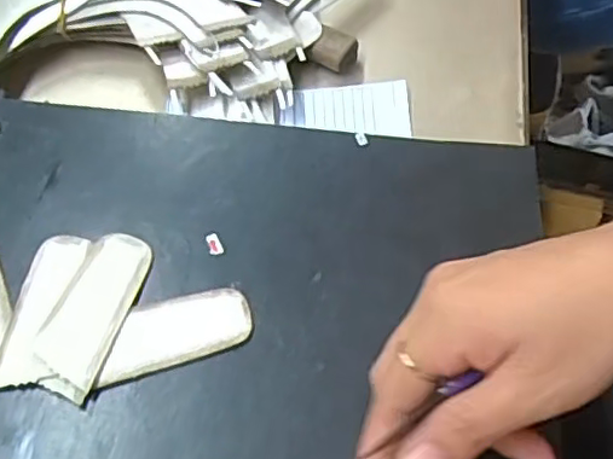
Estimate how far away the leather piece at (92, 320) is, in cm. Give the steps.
Edges: (128, 236), (51, 390)
Physical size ≈ 7.9 cm
Apparent size = √((128 - 51)² + (390 - 236)²) = 172 px
Focal length ≈ 710 px
Distance = focal length · physical size / apparent size = 710 · 7.9 / 172 = 32.6 cm
